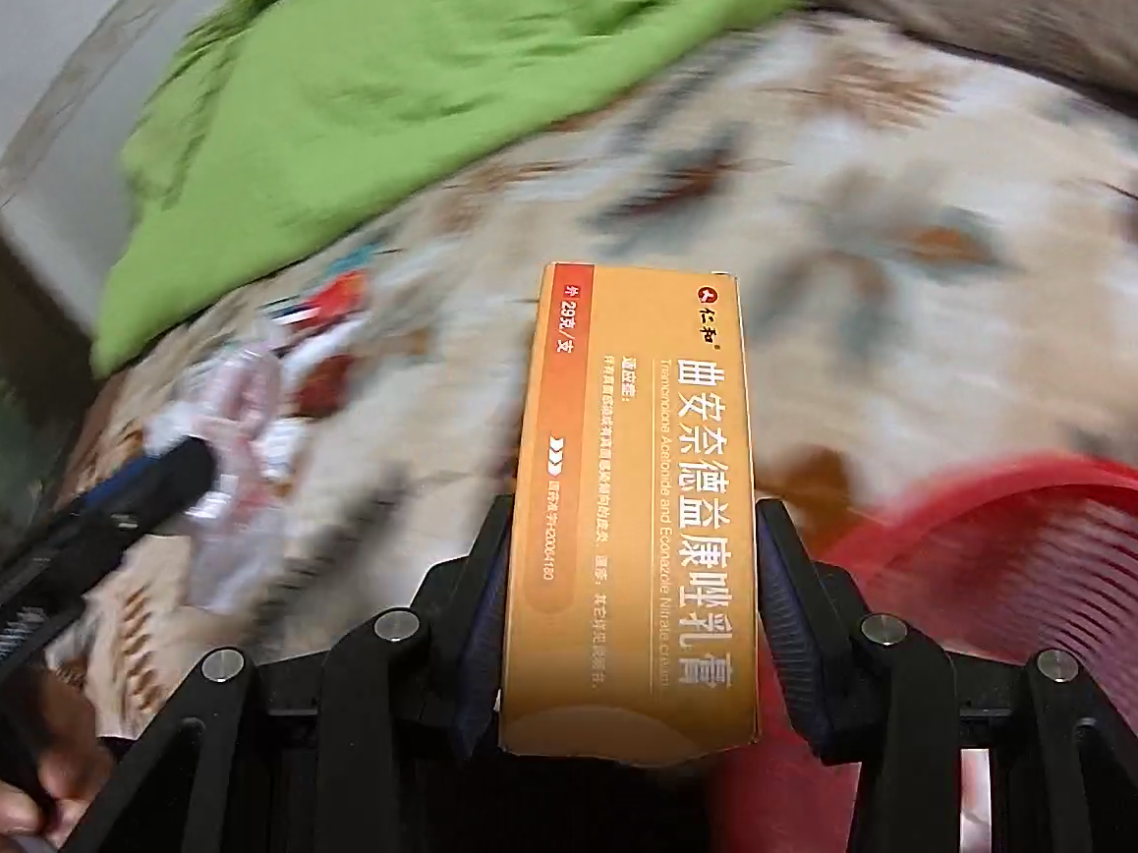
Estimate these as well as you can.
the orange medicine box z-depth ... 4 inches
